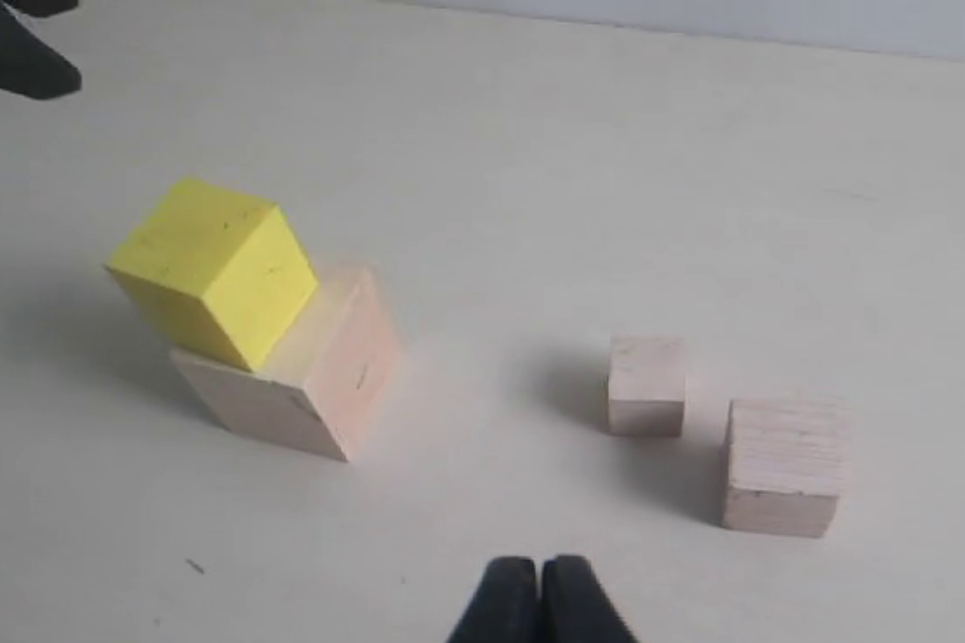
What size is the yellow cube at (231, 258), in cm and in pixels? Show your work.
True size: about 8.5 cm
Edges: (166, 332), (279, 207)
Apparent size = sqrt((279 - 166)^2 + (332 - 207)^2) = 169 px
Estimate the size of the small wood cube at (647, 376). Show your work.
True size: about 5.3 cm
Edges: (647, 338), (647, 435)
Apparent size = 435 - 338 = 97 px
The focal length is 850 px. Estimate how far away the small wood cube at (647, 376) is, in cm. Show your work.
Depth = focal length * true size / apparent size = 850 * 5.3 / 97 = 46.4 cm
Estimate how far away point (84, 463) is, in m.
0.511
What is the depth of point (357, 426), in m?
0.486
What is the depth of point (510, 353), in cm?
51.5
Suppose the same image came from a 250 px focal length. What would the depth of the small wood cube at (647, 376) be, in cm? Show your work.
Depth = focal length * true size / apparent size = 250 * 5.3 / 97 = 13.7 cm
